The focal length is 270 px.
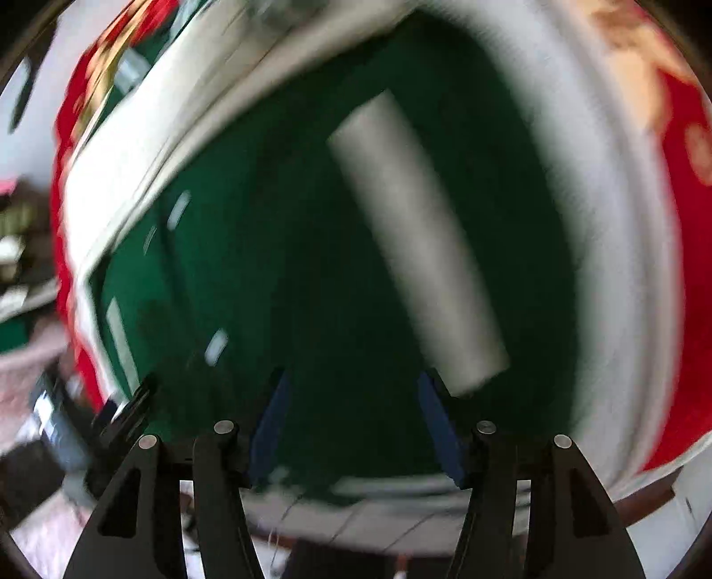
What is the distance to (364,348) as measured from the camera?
0.129 metres

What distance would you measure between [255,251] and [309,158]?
0.183 ft

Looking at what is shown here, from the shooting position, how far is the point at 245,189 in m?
0.128

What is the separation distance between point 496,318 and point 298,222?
101 millimetres

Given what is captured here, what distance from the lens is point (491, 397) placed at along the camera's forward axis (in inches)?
4.48

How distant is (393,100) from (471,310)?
100 mm

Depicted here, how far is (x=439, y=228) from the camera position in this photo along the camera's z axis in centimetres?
10.6

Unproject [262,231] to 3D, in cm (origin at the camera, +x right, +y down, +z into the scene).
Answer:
(-5.0, -3.6, 13.1)

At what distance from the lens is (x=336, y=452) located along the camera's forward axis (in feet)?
0.478

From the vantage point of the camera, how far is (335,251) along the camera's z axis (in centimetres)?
12.3

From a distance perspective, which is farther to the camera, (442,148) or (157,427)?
(157,427)

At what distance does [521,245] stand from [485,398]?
0.238 feet

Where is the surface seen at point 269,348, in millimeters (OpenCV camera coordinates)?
(-50, 27, 146)

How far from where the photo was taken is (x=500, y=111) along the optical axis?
83 mm

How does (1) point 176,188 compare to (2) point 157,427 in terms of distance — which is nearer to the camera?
(1) point 176,188

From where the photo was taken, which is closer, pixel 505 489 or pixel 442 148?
pixel 505 489

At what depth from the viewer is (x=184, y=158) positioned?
0.132 metres

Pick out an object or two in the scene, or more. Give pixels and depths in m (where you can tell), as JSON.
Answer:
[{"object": "pocket strip", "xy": [414, 236]}, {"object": "jacket", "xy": [312, 267], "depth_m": 0.128}]
